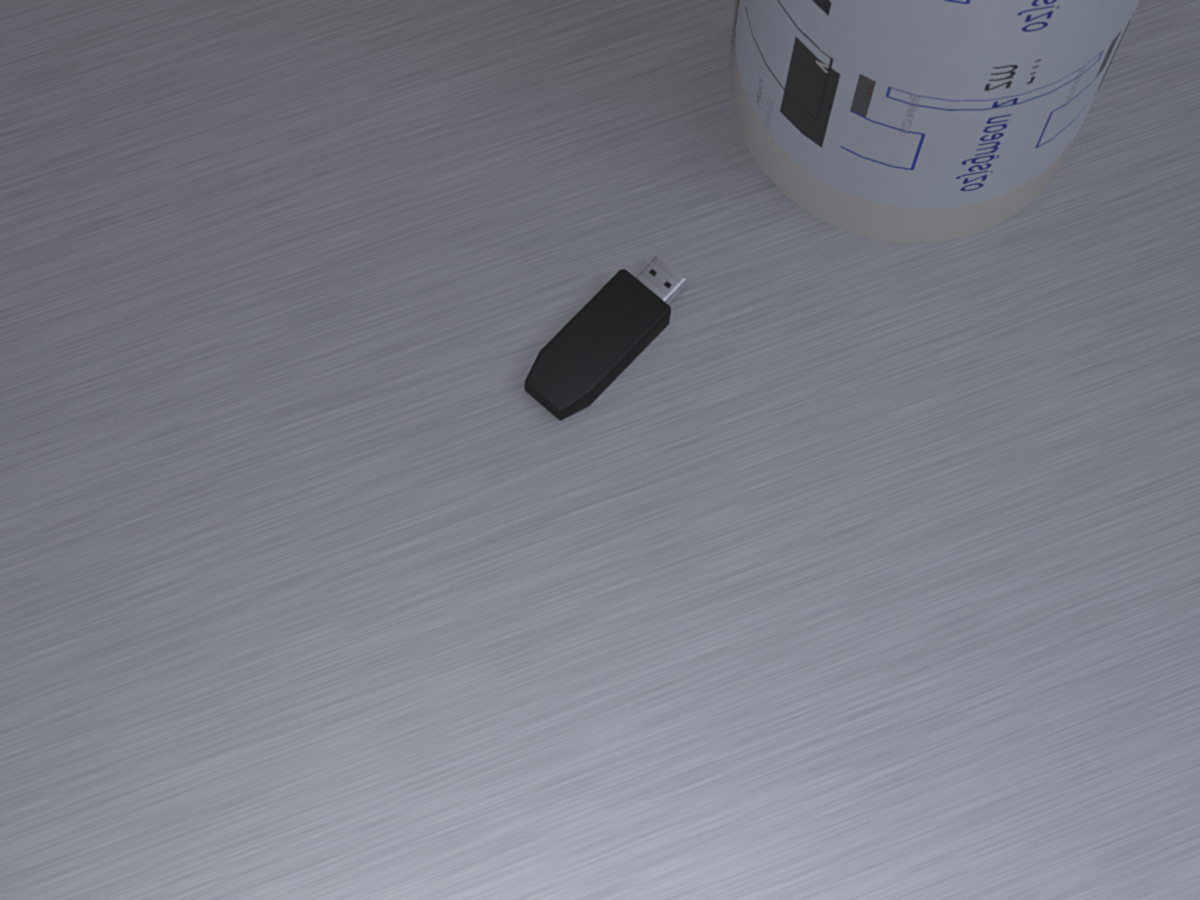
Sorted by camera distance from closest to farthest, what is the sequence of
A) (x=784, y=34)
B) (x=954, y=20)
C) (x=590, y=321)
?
(x=954, y=20) < (x=784, y=34) < (x=590, y=321)

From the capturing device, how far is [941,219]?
45.4cm

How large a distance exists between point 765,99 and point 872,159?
25mm

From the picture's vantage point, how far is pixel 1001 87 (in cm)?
40.6

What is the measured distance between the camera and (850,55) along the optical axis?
1.337ft

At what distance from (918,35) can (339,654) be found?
5.79 inches

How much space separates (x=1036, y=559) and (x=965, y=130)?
0.262 ft

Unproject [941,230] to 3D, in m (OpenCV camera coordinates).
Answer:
(0.064, -0.041, 0.459)

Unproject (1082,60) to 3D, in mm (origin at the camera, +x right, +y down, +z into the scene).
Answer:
(81, -65, 409)

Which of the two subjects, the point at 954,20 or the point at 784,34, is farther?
the point at 784,34

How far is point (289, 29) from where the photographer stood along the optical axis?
18.71 inches

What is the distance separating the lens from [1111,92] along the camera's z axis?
1.561 feet

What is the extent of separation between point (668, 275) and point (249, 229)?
0.08 metres

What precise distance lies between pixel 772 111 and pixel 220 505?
0.12m

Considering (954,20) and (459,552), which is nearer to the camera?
(954,20)

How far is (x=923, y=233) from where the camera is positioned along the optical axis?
460 millimetres

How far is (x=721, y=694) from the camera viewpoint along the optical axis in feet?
1.42

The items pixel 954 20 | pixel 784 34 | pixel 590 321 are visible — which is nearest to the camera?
pixel 954 20

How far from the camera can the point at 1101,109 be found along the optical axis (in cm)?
47.4

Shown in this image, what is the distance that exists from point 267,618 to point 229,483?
1.04 inches

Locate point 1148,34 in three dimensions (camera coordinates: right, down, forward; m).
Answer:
(0.108, -0.082, 0.480)

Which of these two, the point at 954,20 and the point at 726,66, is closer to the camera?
the point at 954,20

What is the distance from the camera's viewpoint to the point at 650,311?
449 millimetres
